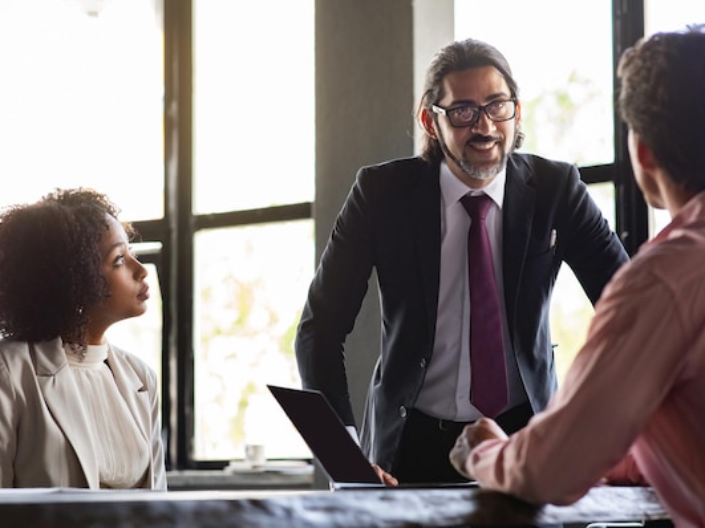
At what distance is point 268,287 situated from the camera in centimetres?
579

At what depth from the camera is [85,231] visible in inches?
131

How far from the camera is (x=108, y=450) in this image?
3163 millimetres

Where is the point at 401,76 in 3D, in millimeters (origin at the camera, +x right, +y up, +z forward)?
(186, 711, 4879)

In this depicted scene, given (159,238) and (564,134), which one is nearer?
(564,134)

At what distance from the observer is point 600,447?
1.43 meters

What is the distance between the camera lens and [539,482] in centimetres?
145

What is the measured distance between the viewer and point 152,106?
6162 millimetres

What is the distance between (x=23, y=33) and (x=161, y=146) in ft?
3.36

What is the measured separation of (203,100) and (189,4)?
464 mm

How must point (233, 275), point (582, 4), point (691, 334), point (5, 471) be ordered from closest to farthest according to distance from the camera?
point (691, 334) < point (5, 471) < point (582, 4) < point (233, 275)

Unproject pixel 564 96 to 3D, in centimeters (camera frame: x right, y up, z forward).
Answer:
(78, 62, 472)

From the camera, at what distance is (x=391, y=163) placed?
127 inches

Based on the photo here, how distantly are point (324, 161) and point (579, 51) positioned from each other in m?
1.08

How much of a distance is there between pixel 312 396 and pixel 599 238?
1.31m

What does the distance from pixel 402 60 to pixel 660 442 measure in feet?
11.5

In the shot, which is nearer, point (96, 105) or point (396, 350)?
point (396, 350)

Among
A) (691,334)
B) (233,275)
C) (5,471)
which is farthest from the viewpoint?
(233,275)

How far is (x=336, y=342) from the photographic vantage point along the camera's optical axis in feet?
10.1

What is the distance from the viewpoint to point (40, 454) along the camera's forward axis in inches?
118

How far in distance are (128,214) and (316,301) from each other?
3194 mm

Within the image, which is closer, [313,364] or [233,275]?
[313,364]

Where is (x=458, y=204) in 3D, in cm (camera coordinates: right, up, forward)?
(26, 14, 311)
